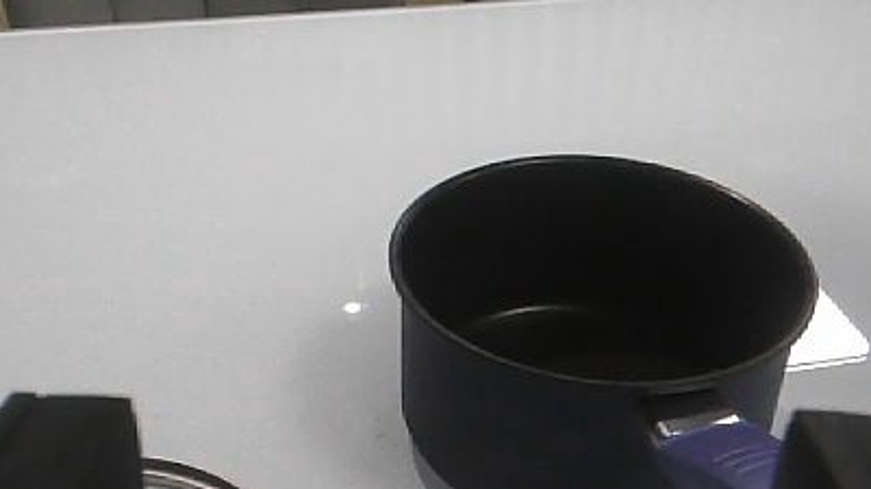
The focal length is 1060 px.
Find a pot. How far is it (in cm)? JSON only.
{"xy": [607, 311], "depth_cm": 51.9}
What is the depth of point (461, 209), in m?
0.48
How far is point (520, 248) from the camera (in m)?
0.51
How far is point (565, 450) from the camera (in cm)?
38.1
